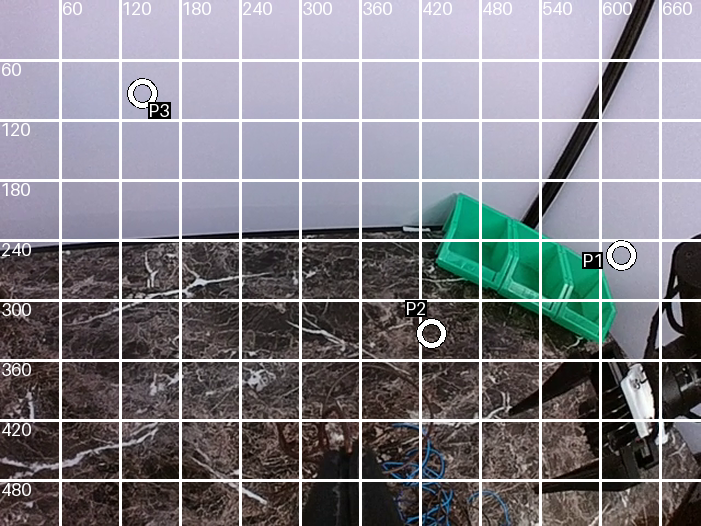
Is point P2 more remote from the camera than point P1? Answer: no
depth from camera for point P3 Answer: about 15.3 in
